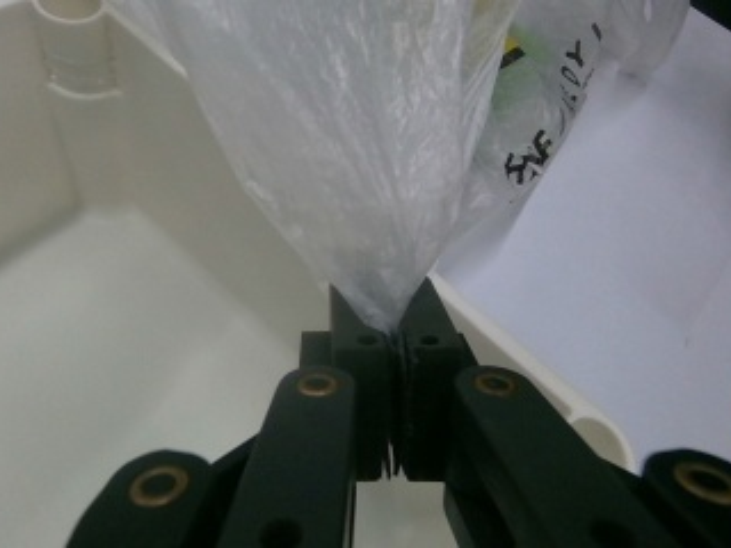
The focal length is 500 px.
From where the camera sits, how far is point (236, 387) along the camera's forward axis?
0.554 feet

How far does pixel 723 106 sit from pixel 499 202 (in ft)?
0.784

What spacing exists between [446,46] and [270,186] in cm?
5.0

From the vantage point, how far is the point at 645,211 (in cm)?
28.7

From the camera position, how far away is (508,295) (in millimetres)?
229

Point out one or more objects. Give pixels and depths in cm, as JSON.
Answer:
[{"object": "white bin", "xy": [14, 377], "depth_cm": 14.8}]

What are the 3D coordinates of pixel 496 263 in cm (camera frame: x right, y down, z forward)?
(6.0, -0.5, 23.5)

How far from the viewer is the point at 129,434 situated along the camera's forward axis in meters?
0.151

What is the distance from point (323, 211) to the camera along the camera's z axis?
10.4 centimetres

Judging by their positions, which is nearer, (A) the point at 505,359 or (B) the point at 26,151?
(A) the point at 505,359

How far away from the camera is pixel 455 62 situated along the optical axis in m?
0.112

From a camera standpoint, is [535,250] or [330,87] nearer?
[330,87]

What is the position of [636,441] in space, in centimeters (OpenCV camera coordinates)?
(11.2, 7.0, 21.5)

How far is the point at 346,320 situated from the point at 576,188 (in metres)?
0.229

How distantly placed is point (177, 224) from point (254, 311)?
0.138 ft

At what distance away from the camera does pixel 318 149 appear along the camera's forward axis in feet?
0.344

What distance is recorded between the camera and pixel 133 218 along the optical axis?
0.604 feet

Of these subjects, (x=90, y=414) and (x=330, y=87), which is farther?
(x=90, y=414)
